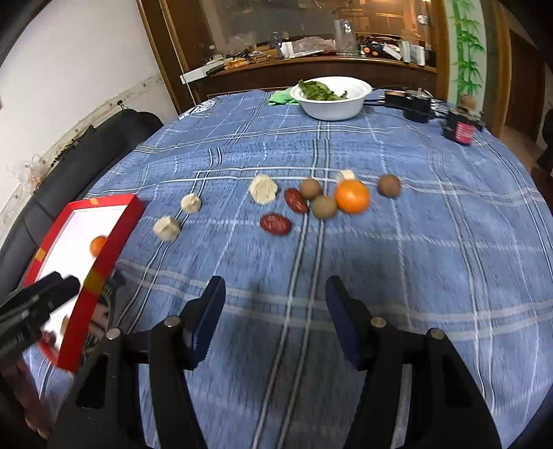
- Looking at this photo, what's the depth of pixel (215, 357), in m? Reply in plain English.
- The depth of pixel (215, 357) is 0.124m.
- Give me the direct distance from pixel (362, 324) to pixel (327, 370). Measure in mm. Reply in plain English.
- The Euclidean distance from pixel (362, 324) to pixel (327, 370) measures 61mm.
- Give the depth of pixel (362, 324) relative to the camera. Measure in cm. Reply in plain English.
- Pixel (362, 324) lies at roughly 7.1cm from the camera.
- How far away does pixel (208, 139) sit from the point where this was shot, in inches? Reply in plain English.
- The range from the camera to pixel (208, 139) is 14.7in.
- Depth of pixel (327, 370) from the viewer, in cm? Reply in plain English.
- Pixel (327, 370) appears at a camera distance of 10.6cm.
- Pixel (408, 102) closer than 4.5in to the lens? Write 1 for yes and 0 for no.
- 0
